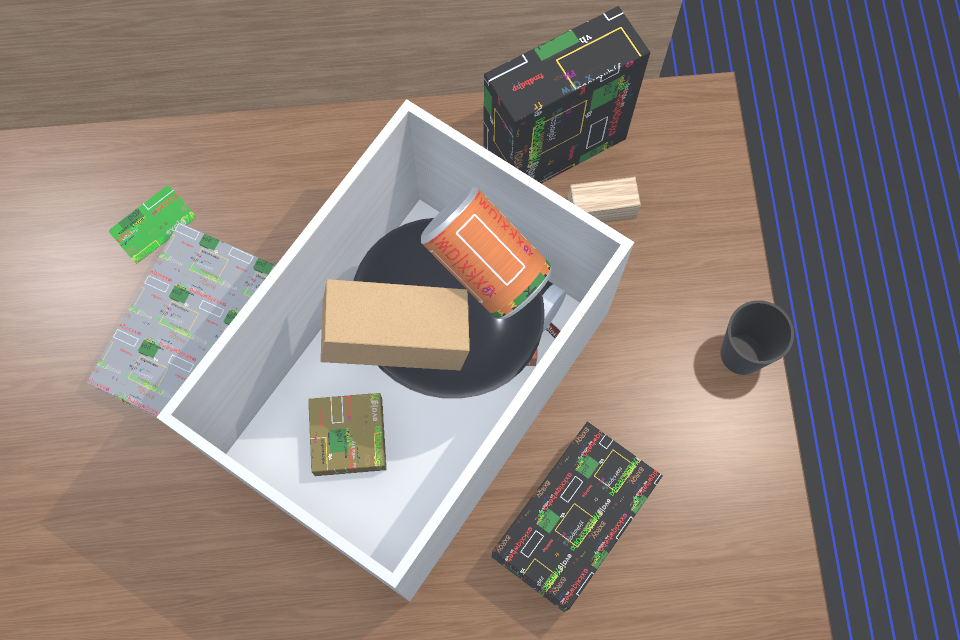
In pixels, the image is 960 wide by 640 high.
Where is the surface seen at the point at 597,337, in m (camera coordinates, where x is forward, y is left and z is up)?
(1.253, -0.130, -0.019)

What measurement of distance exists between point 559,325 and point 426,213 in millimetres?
200

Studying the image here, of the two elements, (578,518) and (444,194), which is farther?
(444,194)

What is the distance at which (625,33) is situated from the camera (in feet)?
3.740

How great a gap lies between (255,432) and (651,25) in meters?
0.886

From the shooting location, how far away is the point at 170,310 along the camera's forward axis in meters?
1.234

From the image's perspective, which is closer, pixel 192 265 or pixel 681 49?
pixel 192 265

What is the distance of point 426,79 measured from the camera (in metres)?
1.786

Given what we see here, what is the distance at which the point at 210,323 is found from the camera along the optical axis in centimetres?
122.9

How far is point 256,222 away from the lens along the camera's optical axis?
129.2 centimetres

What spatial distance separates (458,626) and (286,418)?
28.6 cm

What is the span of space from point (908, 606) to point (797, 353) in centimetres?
49.9

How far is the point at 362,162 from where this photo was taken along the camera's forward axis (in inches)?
42.29

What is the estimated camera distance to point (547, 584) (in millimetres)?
1109

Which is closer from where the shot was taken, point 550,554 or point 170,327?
point 550,554

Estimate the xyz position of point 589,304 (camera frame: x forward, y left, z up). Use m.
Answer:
(1.034, -0.100, 0.014)

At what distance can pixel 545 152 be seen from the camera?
122.6 centimetres
